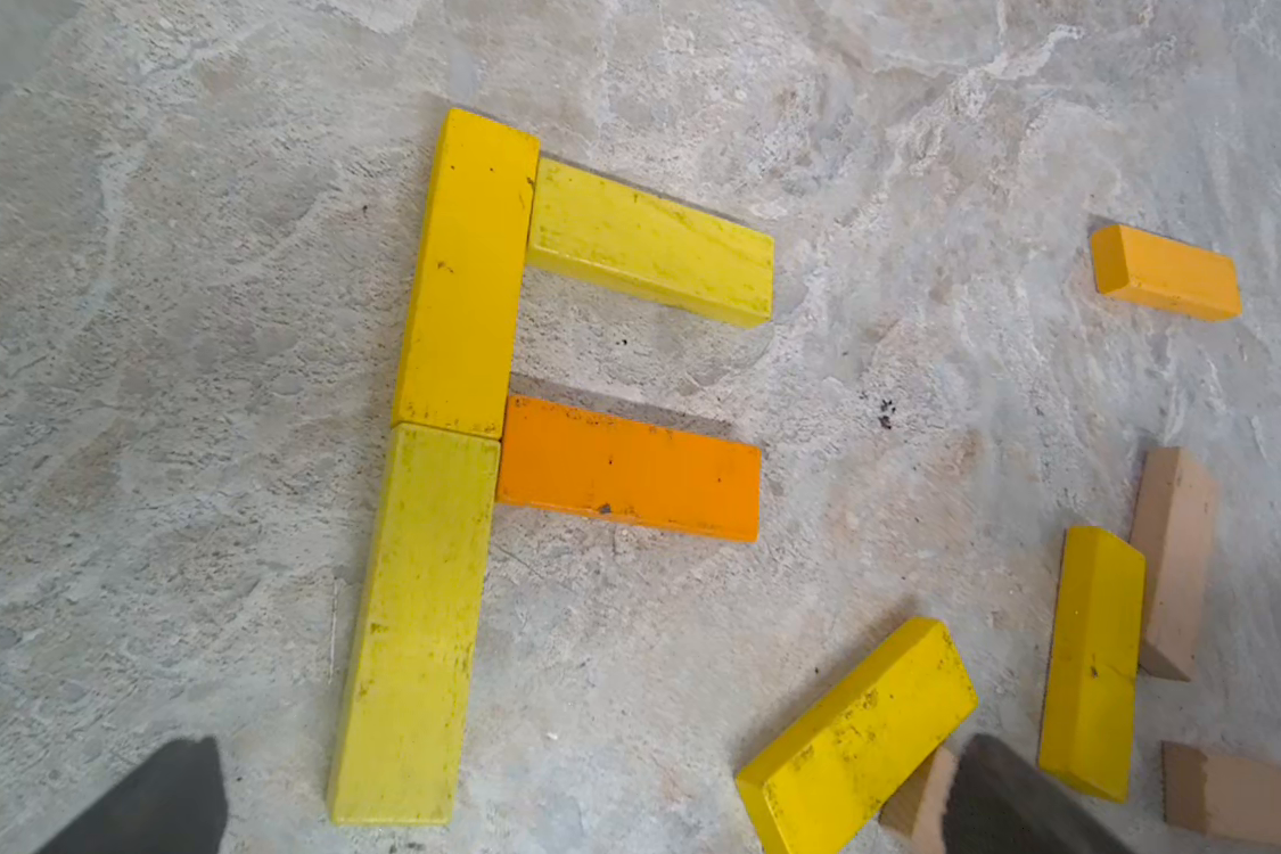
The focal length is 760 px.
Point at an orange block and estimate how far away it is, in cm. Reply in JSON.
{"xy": [580, 464], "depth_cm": 21.4}
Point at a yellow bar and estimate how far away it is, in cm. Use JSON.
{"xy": [397, 763], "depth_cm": 17.8}
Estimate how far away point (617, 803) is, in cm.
21.0
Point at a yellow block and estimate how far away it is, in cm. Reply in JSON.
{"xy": [814, 787], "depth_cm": 22.1}
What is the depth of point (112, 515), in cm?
17.8
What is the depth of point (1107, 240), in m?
0.349
